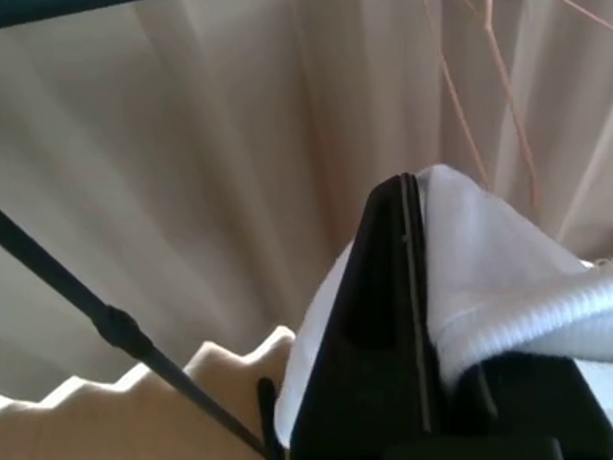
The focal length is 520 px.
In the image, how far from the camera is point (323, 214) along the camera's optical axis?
38.47 inches

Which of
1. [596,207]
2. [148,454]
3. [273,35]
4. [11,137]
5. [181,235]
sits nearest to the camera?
[273,35]

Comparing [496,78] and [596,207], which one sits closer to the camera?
[496,78]

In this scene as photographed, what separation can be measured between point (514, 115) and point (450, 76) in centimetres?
13.0

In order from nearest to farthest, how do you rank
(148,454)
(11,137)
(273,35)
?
(273,35) → (11,137) → (148,454)

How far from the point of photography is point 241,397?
138.5cm

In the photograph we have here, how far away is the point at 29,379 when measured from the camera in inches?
53.41

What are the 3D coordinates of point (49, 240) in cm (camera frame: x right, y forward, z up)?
(-41.0, 91.0, -1.5)

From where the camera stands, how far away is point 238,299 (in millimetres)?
1187

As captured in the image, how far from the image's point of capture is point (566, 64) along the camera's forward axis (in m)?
0.762

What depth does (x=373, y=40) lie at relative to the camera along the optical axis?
0.680 m

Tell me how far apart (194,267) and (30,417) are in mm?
795

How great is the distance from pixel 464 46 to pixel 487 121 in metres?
0.134

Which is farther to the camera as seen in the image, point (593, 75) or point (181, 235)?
point (181, 235)

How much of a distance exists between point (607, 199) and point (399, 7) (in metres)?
0.789

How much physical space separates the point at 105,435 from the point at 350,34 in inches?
47.58

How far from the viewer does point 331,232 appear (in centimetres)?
103.0

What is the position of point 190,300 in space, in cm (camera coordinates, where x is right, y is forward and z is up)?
(-23.8, 114.8, -14.6)

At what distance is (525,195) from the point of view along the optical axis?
106.4cm

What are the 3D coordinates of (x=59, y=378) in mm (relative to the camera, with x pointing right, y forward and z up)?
(-597, 1385, -361)

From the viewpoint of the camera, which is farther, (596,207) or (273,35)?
(596,207)

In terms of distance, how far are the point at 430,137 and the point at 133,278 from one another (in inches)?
25.16

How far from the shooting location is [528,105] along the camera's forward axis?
33.60 inches
